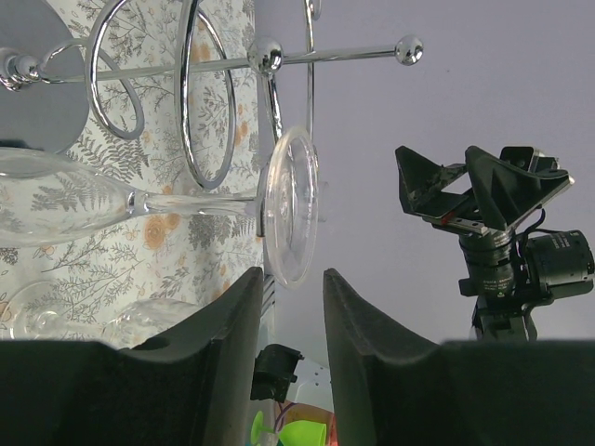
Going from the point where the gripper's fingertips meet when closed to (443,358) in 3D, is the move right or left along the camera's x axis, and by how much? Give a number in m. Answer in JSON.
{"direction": "right", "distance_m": 0.018}

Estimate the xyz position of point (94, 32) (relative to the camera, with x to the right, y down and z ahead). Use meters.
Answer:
(-0.104, -0.099, 0.181)

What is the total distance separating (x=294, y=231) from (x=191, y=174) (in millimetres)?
60

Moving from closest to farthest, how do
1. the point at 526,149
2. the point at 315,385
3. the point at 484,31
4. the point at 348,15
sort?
1. the point at 526,149
2. the point at 315,385
3. the point at 484,31
4. the point at 348,15

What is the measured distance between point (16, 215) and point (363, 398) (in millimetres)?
332

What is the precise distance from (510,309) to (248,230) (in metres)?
0.50

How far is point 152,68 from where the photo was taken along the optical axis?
224 millimetres

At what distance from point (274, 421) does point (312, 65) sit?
0.95 meters

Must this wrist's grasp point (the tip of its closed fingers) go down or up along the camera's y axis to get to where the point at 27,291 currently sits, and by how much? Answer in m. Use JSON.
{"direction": "down", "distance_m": 0.037}

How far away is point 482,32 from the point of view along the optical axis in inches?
26.27

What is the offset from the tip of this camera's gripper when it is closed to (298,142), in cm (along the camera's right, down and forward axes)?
(0.3, -5.4, 0.3)

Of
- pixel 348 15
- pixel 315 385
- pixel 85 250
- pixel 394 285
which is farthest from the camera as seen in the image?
pixel 394 285

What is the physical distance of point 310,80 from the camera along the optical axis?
10.61 inches

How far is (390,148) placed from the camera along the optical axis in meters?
0.77

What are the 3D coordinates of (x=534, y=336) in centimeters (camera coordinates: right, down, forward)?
(27.7, 12.9, 42.3)

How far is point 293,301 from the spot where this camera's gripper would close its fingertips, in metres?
0.82

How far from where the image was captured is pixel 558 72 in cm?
65.1

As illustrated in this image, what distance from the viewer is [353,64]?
29.25 inches

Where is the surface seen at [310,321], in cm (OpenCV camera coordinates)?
(2.7, 25.0, 96.0)

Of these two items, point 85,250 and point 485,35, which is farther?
point 485,35

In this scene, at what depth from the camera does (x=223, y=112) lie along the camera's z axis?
2.051 feet

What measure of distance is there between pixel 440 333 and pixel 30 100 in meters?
0.87

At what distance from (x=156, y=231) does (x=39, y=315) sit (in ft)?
0.57

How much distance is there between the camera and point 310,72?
10.53 inches

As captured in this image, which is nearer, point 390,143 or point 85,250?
point 85,250

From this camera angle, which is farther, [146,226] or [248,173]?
[248,173]

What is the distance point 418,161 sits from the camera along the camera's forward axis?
407 mm
